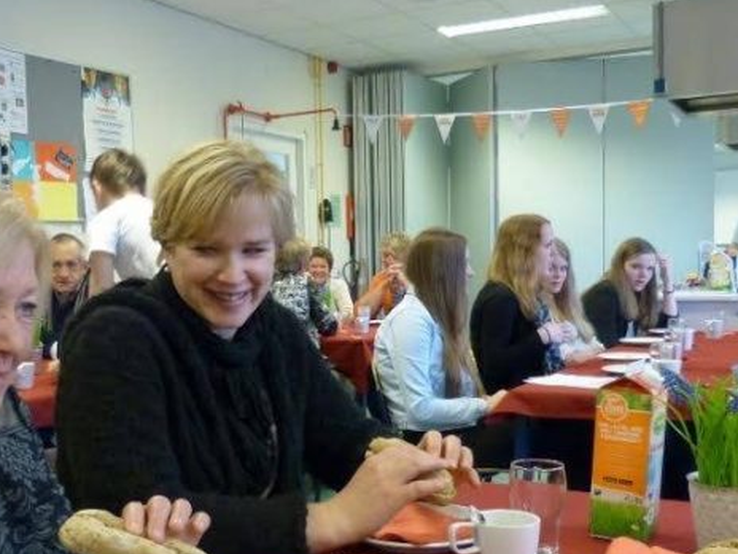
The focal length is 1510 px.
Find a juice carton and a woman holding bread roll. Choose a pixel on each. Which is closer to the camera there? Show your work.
Juice carton: at (627, 456), depth ≈ 176.3 cm
Woman holding bread roll: at (225, 384), depth ≈ 199.0 cm
Compare the depths: 176.3 < 199.0
Closer: juice carton
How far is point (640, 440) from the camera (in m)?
1.736
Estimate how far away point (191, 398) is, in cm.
194.7
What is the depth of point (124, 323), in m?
1.887
